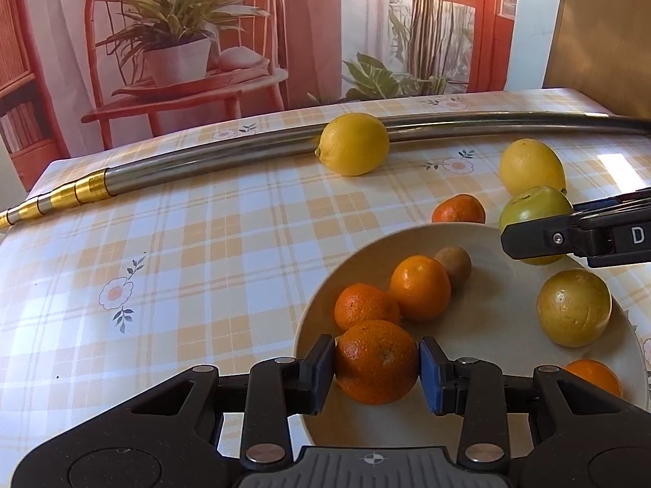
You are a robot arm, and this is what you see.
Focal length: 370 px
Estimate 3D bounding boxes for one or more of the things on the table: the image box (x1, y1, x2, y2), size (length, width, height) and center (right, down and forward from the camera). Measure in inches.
1. yellow fruit: [536, 269, 612, 348], [1.6, 1.4, 1.8], [5.4, 1.7, 7.0] in

